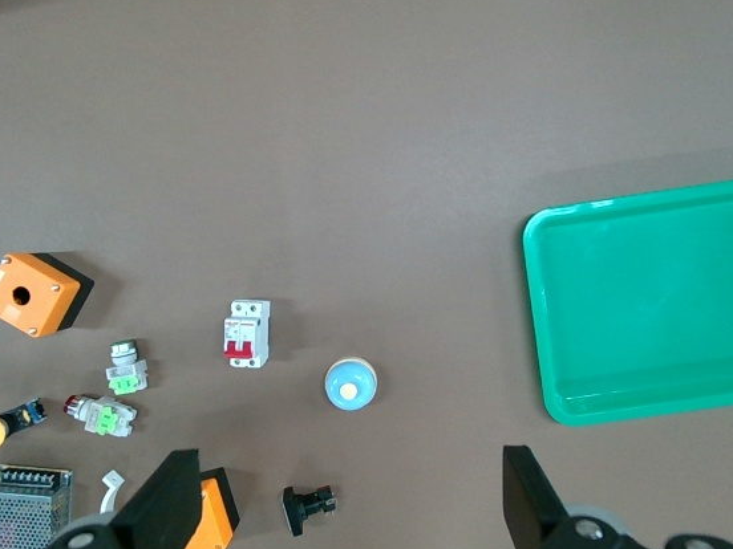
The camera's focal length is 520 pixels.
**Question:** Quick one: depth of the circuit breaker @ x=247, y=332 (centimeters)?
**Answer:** 58.7

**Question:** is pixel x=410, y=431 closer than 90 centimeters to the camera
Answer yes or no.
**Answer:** Yes

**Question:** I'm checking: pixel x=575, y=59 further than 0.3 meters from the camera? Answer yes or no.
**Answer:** Yes

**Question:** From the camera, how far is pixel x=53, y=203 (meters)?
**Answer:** 0.654

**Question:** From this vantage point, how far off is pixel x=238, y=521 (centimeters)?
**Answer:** 66.2

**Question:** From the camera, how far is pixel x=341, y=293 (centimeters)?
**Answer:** 64.0

